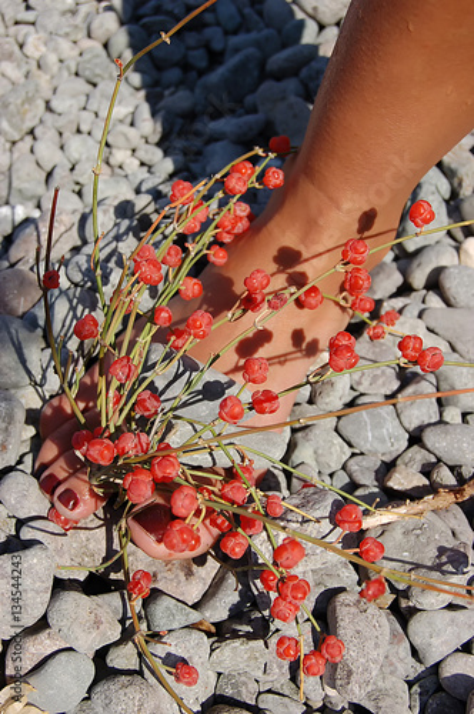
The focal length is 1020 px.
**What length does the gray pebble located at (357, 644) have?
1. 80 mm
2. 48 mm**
2

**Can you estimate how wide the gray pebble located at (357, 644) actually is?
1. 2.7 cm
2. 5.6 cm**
1

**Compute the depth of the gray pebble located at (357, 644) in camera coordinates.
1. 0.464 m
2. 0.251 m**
1

